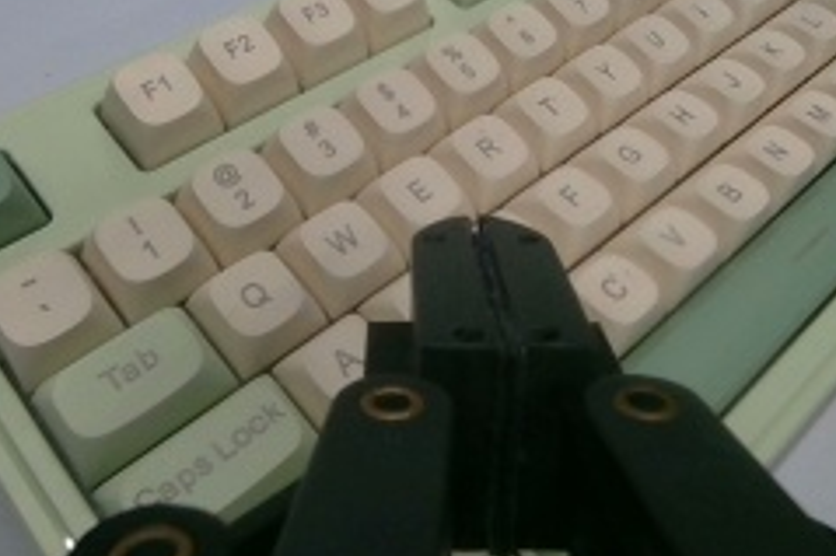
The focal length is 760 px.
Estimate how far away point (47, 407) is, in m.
0.115
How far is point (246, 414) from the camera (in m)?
0.118
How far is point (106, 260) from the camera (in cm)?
12.6
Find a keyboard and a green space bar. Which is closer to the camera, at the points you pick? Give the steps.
Keyboard: at (645, 64), depth ≈ 17.6 cm
Green space bar: at (711, 347), depth ≈ 13.6 cm
Compare the depths: 13.6 < 17.6
Answer: green space bar
